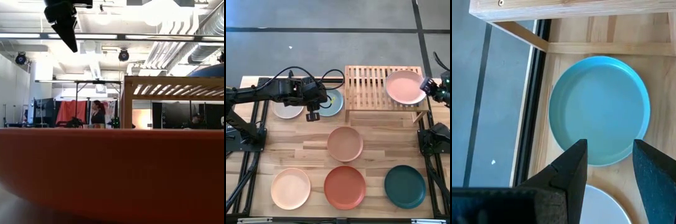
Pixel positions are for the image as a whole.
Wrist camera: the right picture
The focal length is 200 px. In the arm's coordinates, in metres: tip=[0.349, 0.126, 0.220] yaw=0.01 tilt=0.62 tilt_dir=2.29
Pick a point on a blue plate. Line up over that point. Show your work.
Blue plate: pixel (599, 109)
Going straight down, the gripper lands at: (663, 140)
Error right in the picture ≈ -0.105 m
Error up in the picture ≈ 0.055 m
Picture right, in the arm's axes = (cos(yaw), sin(yaw)) = (cos(0.01), sin(0.01)) = (1.000, 0.010)
Picture up, in the arm's axes = (-sin(yaw), cos(yaw)) = (-0.010, 1.000)
Move = error right · picture right + error up · picture up = -0.105 · (1.000, 0.010) + 0.055 · (-0.010, 1.000) = (-0.106, 0.054) m
New position = tip + move = (0.349, 0.126) + (-0.106, 0.054) = (0.243, 0.180) m
Distance to move = √((-0.106)² + 0.054²) = 0.119 m
Lined up to begin with (within 0.02 m)? 0.119 ≥ 0.02, so no
